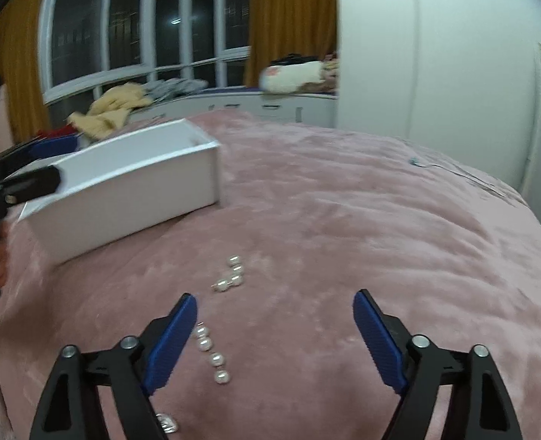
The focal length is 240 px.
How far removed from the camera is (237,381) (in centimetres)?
15.3

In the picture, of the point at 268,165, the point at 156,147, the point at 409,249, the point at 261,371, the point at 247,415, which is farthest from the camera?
the point at 268,165

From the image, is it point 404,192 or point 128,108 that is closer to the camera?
point 404,192

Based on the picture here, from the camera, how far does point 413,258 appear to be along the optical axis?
240 millimetres

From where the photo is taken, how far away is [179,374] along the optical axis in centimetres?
15.4

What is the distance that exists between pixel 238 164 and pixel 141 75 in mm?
2440

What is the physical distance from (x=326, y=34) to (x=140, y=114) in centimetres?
162.1

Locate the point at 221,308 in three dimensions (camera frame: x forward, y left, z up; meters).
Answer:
(0.208, 0.047, -0.084)

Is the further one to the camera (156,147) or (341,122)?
(341,122)

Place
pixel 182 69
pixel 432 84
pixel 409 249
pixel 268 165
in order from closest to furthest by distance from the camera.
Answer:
pixel 409 249, pixel 268 165, pixel 432 84, pixel 182 69

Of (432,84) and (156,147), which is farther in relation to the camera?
(432,84)

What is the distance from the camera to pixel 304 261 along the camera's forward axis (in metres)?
0.26

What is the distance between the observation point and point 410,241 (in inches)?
10.44

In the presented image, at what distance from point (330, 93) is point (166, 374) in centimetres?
166.5

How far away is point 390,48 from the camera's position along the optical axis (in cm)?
80.0

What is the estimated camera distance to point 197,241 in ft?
0.93

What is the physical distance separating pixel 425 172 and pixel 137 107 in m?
1.92

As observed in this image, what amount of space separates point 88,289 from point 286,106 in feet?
5.39

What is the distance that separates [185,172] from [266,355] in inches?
9.43

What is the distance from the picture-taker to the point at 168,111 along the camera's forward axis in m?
1.77

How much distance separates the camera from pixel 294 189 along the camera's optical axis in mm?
381

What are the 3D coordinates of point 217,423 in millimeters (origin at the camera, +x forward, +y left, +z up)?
(122, 41, -152)

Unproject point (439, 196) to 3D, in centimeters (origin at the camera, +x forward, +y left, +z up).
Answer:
(34.6, -30.7, 4.7)
